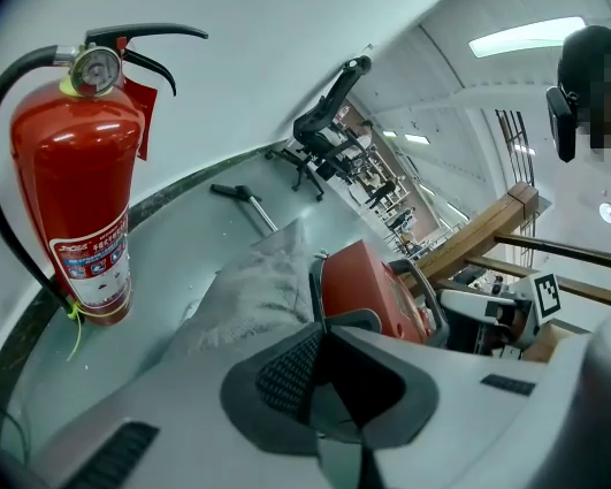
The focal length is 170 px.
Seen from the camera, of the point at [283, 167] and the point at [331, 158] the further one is the point at [283, 167].
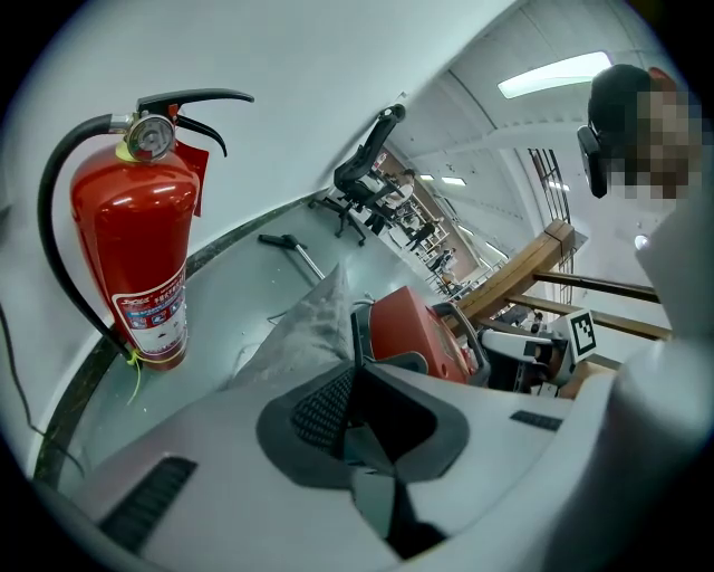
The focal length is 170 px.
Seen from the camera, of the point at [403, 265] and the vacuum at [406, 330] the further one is the point at [403, 265].
